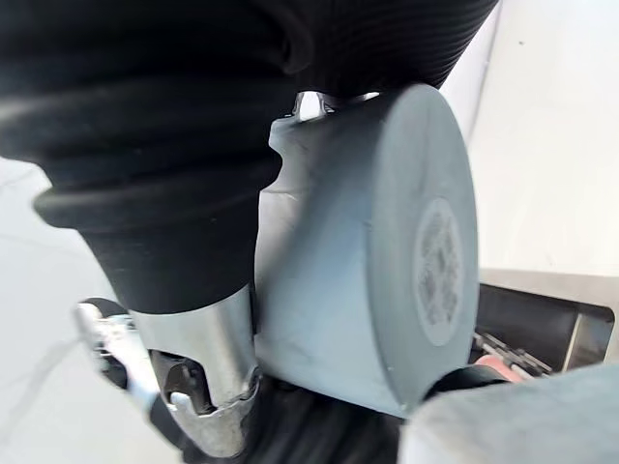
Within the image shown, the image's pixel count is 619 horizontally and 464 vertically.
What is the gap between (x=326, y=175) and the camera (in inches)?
2.83

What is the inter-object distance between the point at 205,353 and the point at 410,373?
0.05m

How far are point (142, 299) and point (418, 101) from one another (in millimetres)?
83

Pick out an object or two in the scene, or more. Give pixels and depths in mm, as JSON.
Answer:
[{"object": "cup", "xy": [386, 251], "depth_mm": 68}]

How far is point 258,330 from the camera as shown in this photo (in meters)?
0.08

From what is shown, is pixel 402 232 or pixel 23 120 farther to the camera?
pixel 402 232

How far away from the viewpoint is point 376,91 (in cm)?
8.0

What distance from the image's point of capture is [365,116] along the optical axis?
0.240 feet

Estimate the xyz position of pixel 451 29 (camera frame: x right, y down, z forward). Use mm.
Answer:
(33, -48, 65)

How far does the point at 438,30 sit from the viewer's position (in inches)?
2.54

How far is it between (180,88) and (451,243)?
8.7 cm

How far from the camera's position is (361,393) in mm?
71

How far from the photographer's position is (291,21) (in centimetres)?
5.0

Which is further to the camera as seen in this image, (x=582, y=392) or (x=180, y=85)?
(x=582, y=392)

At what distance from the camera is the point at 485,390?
0.09 metres

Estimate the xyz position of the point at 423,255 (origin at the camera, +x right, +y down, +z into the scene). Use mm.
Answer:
(34, 3, 81)

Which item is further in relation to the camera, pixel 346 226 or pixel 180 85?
pixel 346 226
